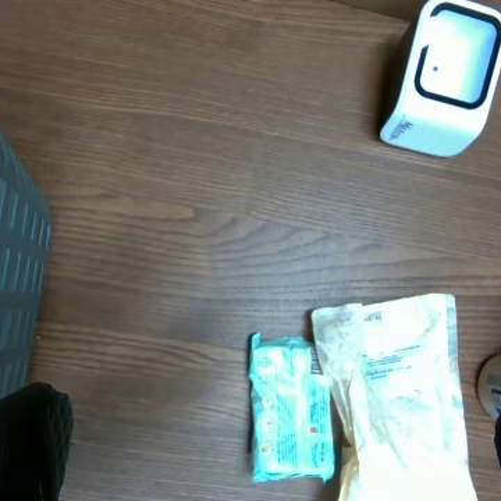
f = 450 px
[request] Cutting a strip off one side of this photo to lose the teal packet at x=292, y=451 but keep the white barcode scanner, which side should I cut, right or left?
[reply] Left.
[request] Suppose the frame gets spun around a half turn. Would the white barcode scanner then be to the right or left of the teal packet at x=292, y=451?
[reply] Left.
